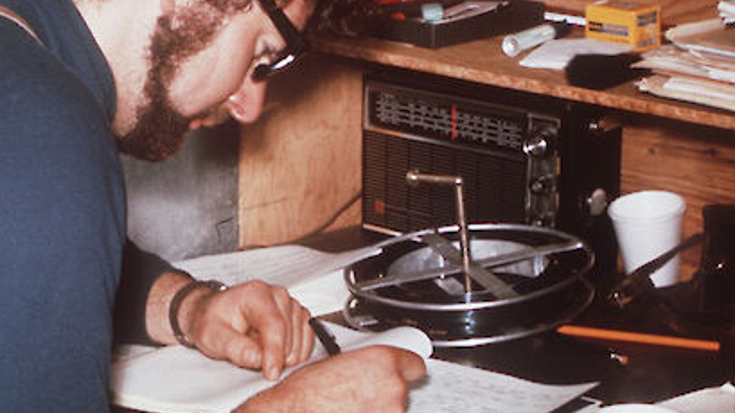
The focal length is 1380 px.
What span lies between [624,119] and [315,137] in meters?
0.53

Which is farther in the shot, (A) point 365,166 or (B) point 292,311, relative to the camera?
(A) point 365,166

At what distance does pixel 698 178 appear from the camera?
217 centimetres

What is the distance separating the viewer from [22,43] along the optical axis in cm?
123

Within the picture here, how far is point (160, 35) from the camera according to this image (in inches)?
56.8

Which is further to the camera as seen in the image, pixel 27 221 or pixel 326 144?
pixel 326 144

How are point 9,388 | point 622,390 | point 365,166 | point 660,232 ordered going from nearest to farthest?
point 9,388 < point 622,390 < point 660,232 < point 365,166

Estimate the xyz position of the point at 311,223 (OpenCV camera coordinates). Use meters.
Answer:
(-0.10, 0.03, 2.44)

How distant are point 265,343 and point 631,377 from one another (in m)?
0.44

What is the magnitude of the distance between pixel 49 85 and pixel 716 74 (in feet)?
2.86

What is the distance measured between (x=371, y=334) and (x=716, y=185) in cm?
67

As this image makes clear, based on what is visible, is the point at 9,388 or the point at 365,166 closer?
the point at 9,388

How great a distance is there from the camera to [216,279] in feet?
6.62

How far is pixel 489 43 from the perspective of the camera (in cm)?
207

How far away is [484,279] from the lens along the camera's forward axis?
1841mm

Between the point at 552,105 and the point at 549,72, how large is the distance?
4.4 inches

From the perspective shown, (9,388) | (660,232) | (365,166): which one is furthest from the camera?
(365,166)

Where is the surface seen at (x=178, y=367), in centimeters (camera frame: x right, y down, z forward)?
(-23, 20, 170)

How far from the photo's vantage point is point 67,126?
1146mm

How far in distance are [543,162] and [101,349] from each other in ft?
3.39

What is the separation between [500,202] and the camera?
2.10m

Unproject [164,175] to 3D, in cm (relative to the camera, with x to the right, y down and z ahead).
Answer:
(-33, -5, 220)

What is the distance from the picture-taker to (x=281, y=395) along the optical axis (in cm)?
143
